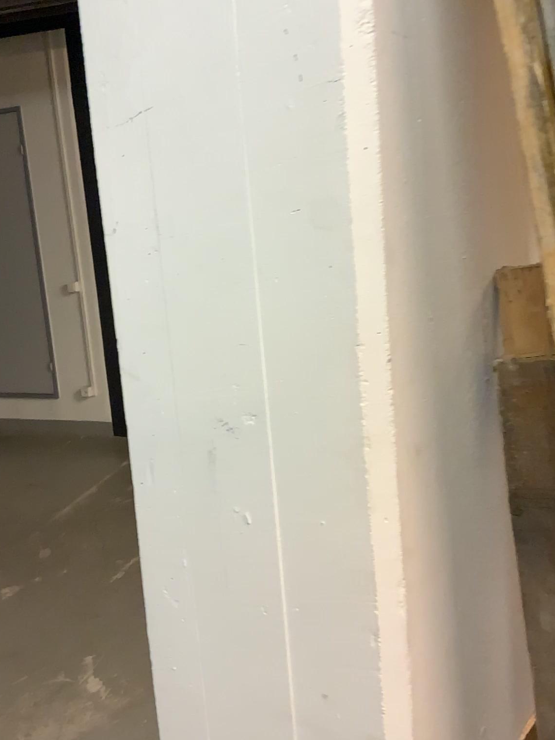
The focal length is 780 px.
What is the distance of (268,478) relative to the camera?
0.87m

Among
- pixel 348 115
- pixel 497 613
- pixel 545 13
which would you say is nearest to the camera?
pixel 545 13

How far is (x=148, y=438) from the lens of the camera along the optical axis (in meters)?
0.97

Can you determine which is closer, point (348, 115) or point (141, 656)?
point (348, 115)

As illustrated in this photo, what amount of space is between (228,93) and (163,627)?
68 cm

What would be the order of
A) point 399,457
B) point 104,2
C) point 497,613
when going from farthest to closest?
point 497,613
point 104,2
point 399,457

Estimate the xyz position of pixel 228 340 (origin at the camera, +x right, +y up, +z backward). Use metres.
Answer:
(-0.05, 0.03, -0.86)

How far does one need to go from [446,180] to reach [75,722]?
7.50ft

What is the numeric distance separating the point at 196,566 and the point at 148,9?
65 centimetres

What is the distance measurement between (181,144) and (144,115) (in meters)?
0.07

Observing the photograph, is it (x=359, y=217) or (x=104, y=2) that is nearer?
(x=359, y=217)

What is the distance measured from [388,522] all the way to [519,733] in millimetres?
515

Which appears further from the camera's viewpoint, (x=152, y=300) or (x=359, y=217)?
(x=152, y=300)

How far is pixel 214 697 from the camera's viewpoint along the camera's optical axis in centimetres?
100

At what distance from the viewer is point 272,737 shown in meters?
0.95

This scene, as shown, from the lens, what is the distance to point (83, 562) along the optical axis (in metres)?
3.66

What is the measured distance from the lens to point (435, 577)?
87 cm

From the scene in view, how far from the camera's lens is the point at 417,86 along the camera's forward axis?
776 mm

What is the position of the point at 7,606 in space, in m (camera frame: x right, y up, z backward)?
(-1.14, -0.99, -3.30)

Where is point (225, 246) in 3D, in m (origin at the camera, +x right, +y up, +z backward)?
(-0.06, 0.13, -0.83)

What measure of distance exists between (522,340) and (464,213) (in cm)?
17

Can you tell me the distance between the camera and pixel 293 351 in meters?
0.81

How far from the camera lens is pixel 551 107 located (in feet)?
2.02
